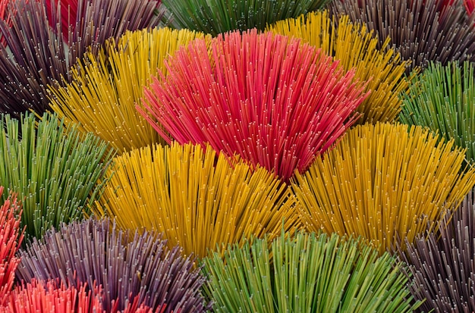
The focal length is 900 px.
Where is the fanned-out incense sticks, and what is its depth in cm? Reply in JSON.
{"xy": [256, 98], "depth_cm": 157.7}
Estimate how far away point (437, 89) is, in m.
1.652
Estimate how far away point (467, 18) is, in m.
1.824
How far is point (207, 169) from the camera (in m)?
1.519
